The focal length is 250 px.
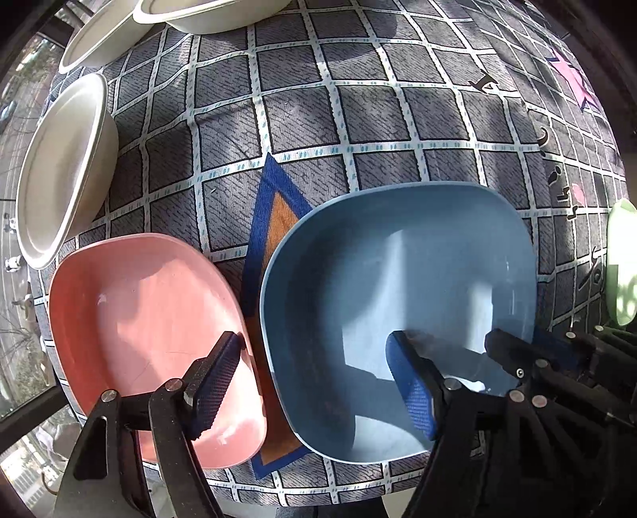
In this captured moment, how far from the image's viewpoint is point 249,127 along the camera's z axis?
0.14m

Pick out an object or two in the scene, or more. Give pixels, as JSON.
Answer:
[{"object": "grey checked cloth", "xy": [358, 120]}, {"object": "pink rounded-square shallow plastic plate", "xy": [139, 299]}]

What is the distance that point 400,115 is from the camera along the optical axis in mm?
136

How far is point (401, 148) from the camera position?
0.14 meters

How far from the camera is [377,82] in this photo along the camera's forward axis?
13.3 centimetres

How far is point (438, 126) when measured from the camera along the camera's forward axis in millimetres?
134

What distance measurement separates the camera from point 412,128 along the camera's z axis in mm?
136

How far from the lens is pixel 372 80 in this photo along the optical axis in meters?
0.13
